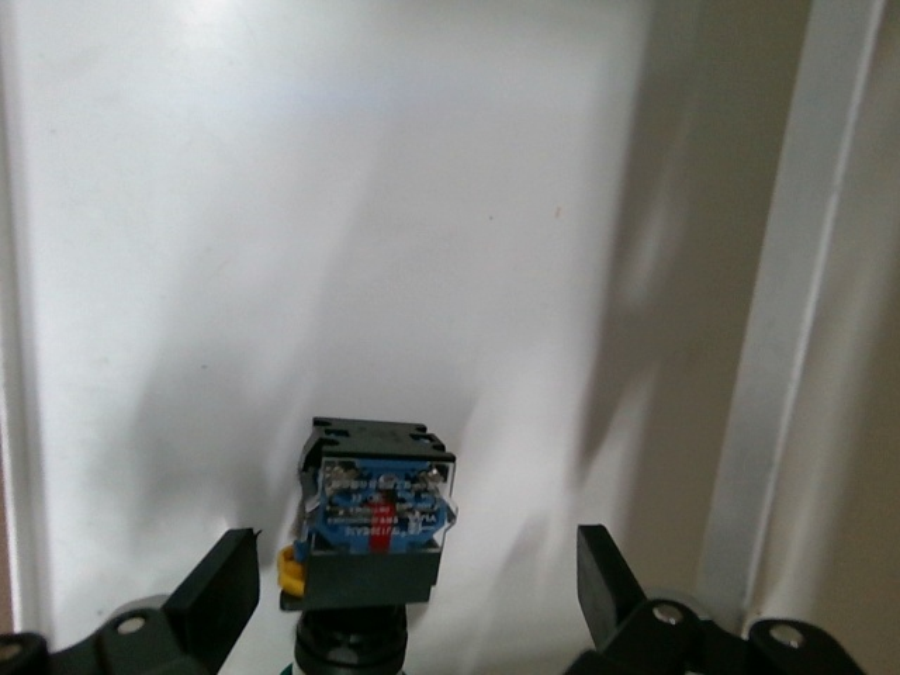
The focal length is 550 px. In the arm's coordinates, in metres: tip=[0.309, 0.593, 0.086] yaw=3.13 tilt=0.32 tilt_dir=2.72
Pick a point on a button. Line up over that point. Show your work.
Button: at (373, 528)
Where the gripper would land: (417, 537)
Gap right in the image ≈ -0.016 m
Gap up in the image ≈ 0.024 m
Image right, in the arm's axes = (cos(yaw), sin(yaw)) = (cos(3.13), sin(3.13)) = (-1.000, 0.012)
Image up, in the arm's axes = (-sin(yaw), cos(yaw)) = (-0.012, -1.000)
Move = gap right × image right + gap up × image up = -0.016 × (-1.000, 0.012) + 0.024 × (-0.012, -1.000) = (0.016, -0.024) m
New position = tip + move = (0.309, 0.593) + (0.016, -0.024) = (0.325, 0.569) m
Distance to move = √(0.016² + (-0.024)²) = 0.029 m
Lined up before the move (within 0.02 m)? 0.029 ≥ 0.02, so no
